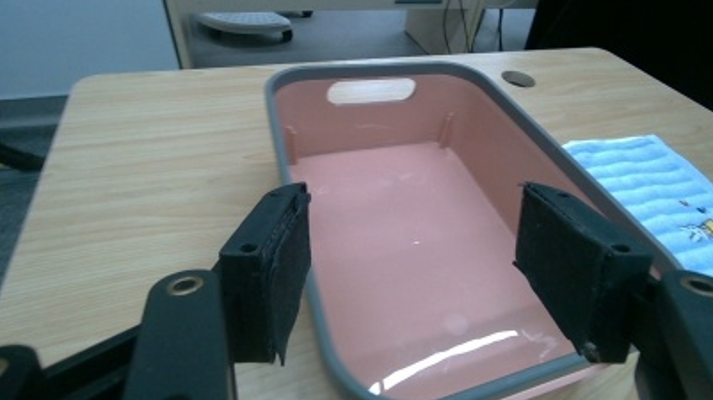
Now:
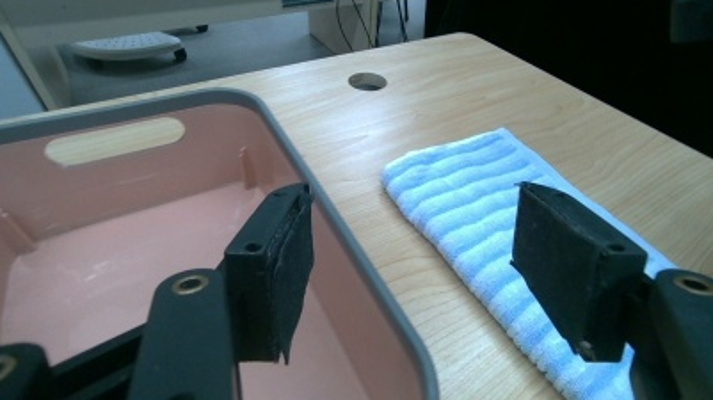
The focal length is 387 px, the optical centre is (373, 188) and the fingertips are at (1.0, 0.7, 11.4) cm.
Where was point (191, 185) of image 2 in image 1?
[400, 137]
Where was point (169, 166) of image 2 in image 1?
[393, 118]
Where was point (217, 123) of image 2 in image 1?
[439, 90]
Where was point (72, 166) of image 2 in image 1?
[337, 104]
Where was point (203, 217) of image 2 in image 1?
[406, 165]
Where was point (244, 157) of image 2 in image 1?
[450, 121]
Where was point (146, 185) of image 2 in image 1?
[373, 130]
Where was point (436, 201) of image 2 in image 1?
[603, 182]
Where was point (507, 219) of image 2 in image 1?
[667, 207]
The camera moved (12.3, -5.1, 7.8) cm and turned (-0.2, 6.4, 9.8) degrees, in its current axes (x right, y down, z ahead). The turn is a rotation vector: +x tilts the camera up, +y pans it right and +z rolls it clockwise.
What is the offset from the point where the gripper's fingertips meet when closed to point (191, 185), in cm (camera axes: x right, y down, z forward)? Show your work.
Same point in image 1: (400, 137)
Lens distortion: small
With the camera's turn undone = (400, 137) rotated by (0.2, -6.4, -9.8) degrees = (348, 135)
Parallax in x = 348 − 191 = 157 px
Pixels from centre = 348 − 373 = -25 px
Depth = (focal length × move right − pixels from centre × move ahead) ÷ parallax = (387 × 12.3 − (-25) × 7.8) ÷ 157 = (4760.1 − (-195)) ÷ 157 = 4955.1 ÷ 157 = 31.6 cm
Right of the camera = (x − centre x) × depth ÷ focal length = (191 − 373) × 31.6 ÷ 387 = -14.9 cm
Down from the camera = (y − centre y) × depth ÷ focal length = (185 − 188) × 31.6 ÷ 387 = -0.2 cm
Offset = (right, down, depth) − fingertips = (-14.9, -0.2, 31.6) − (1.0, 0.7, 11.4) = (-15.9, -0.9, 20.2) cm
If I closed now, would that point be between the fingertips? no
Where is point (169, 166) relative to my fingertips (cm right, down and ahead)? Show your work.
Same point in image 1: (393, 118)
Lens distortion: small
With the camera's turn undone = (393, 118) rotated by (0.2, -6.4, -9.8) degrees = (338, 118)
Parallax in x = 338 − 169 = 169 px
Pixels from centre = 338 − 373 = -35 px
Depth = (focal length × move right − pixels from centre × move ahead) ÷ parallax = (387 × 12.3 − (-35) × 7.8) ÷ 169 = (4760.1 − (-273)) ÷ 169 = 5033.1 ÷ 169 = 29.8 cm
Right of the camera = (x − centre x) × depth ÷ focal length = (169 − 373) × 29.8 ÷ 387 = -15.7 cm
Down from the camera = (y − centre y) × depth ÷ focal length = (166 − 188) × 29.8 ÷ 387 = -1.7 cm
Offset = (right, down, depth) − fingertips = (-15.7, -1.7, 29.8) − (1.0, 0.7, 11.4) = (-16.7, -2.4, 18.4) cm
If I closed now, would that point be between the fingertips? no
